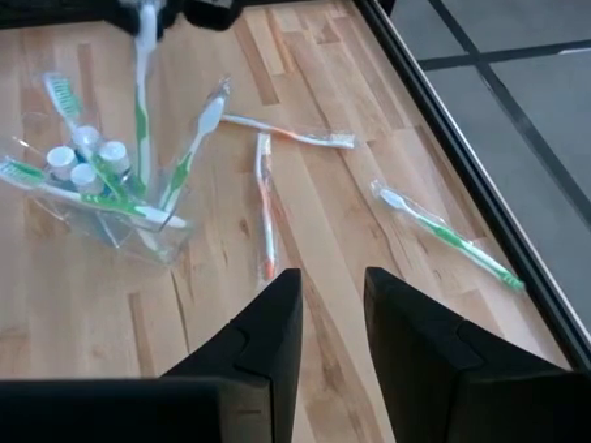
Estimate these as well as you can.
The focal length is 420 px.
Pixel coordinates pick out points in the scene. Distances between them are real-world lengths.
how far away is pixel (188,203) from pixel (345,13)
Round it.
41 centimetres
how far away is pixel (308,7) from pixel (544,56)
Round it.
189 centimetres
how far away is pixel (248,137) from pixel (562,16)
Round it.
248 centimetres
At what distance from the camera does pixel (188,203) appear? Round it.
47 centimetres
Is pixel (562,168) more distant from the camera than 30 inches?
Yes
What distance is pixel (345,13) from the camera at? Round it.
66 centimetres
